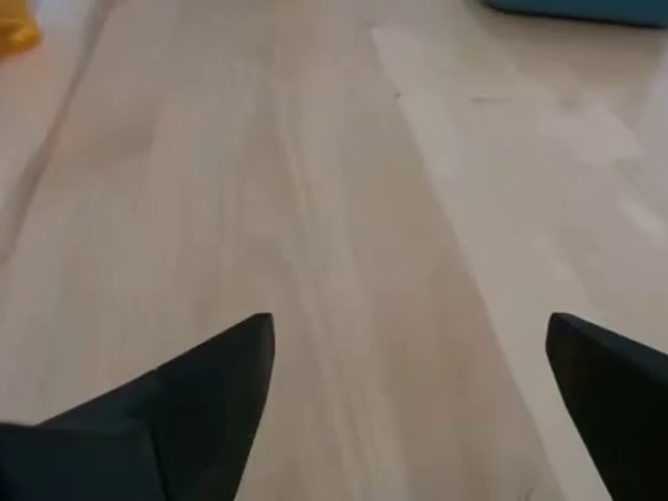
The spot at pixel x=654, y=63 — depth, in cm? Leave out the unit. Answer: 32.5
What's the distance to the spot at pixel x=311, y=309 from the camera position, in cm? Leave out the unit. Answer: 17.6
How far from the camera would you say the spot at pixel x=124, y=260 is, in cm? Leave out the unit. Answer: 18.9
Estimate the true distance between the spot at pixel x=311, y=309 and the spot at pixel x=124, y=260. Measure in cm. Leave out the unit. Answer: 8.0
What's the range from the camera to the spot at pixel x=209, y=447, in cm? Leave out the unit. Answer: 7.5
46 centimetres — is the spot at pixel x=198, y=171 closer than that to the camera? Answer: Yes.
